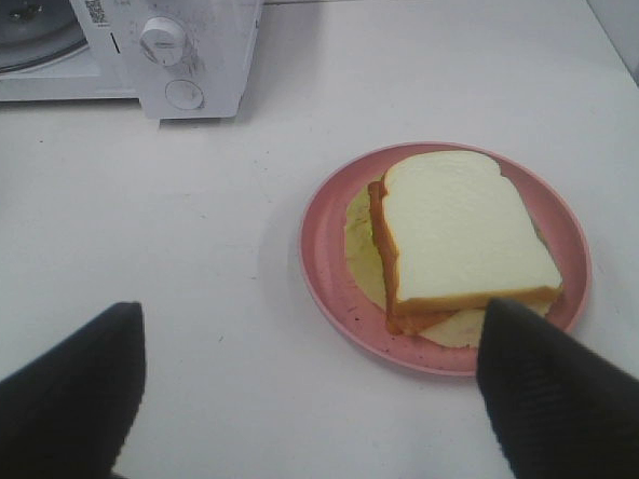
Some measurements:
<question>How far are the gripper fingertips from the sandwich near <463, 236>?
A) 54.9 centimetres
B) 27.4 centimetres</question>
<answer>B</answer>
<question>how far left or right do the fingers have to go to be in line with the pink plate near <328, 254></question>
<answer>Right 1.9 centimetres.</answer>
<question>Is the pink plate near <328, 254> beyond where the jaws end up after a 41 centimetres advance along their pointing direction?
A) Yes
B) No</question>
<answer>B</answer>
